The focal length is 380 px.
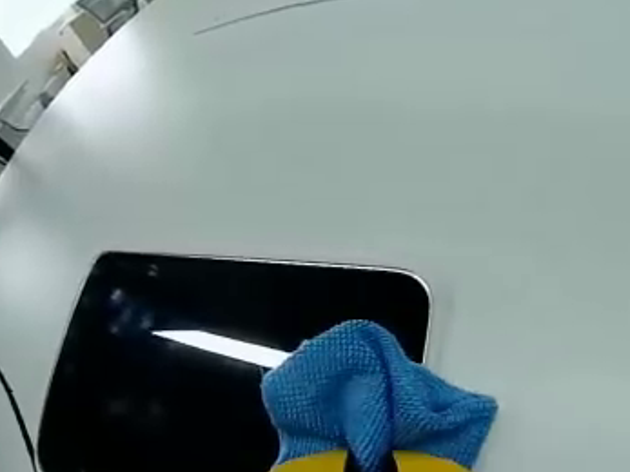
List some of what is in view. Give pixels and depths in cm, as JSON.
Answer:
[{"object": "blue cloth", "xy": [371, 394], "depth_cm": 10.2}]

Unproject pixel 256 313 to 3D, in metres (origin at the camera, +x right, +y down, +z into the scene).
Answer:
(-0.026, 0.034, 0.167)

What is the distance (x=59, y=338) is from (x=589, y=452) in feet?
1.016

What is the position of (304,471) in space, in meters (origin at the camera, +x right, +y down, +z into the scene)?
(-0.004, 0.061, 0.086)

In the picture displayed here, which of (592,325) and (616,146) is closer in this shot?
(592,325)

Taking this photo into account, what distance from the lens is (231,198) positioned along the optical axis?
0.725 ft

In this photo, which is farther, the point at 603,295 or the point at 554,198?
the point at 554,198

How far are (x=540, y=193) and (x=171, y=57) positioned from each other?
1.451 feet

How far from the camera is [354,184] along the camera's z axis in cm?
19.4

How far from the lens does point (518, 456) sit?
4.05 inches

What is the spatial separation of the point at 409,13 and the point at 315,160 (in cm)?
19.4

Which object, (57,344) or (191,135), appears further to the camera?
(191,135)

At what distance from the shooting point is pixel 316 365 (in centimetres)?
10.9

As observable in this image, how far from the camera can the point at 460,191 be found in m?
0.171

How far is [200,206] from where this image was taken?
228mm

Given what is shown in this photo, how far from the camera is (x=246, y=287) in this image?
0.177 m

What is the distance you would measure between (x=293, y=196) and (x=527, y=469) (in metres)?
0.169

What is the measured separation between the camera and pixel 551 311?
0.417ft
